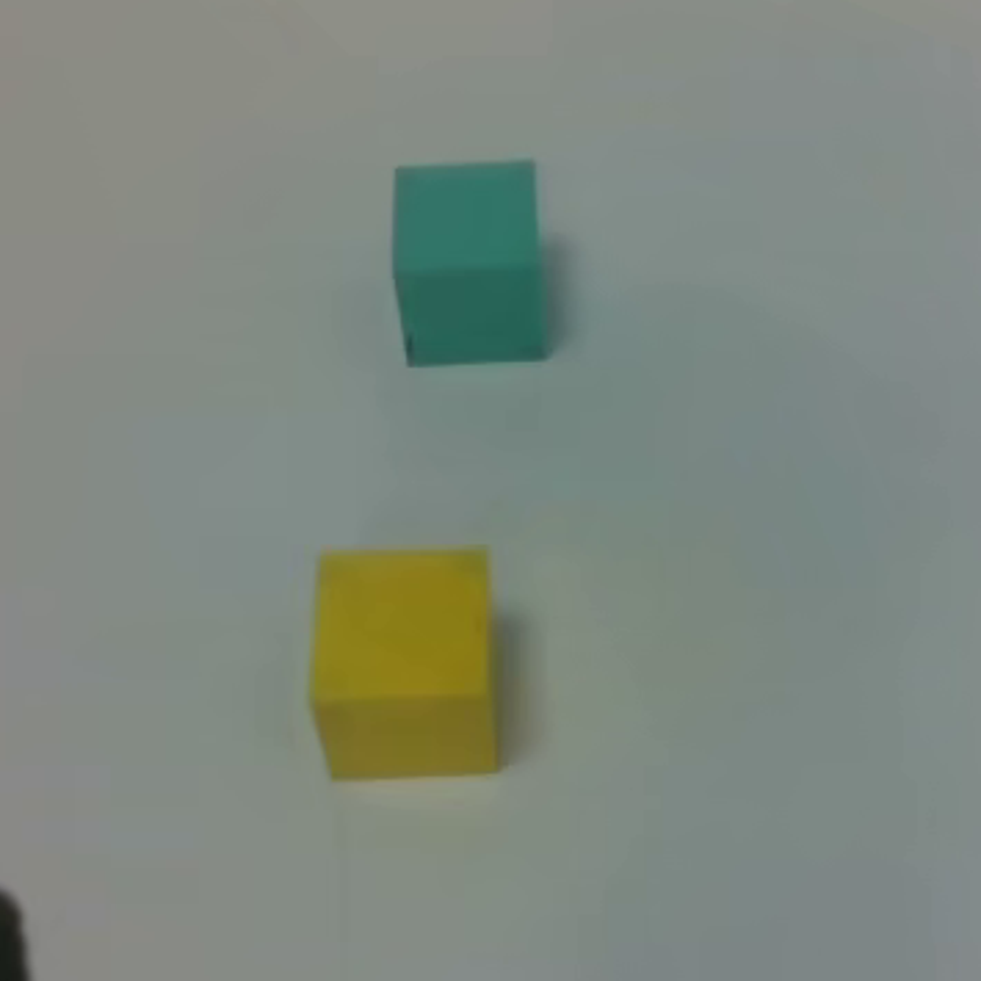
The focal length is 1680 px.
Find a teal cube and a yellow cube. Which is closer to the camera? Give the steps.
Teal cube: pixel (471, 280), depth ≈ 43.6 cm
Yellow cube: pixel (402, 625), depth ≈ 36.9 cm
Comparison: 36.9 < 43.6
Closer to the camera: yellow cube
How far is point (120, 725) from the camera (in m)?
0.401
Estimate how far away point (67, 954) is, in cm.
36.5
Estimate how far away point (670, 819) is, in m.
0.384
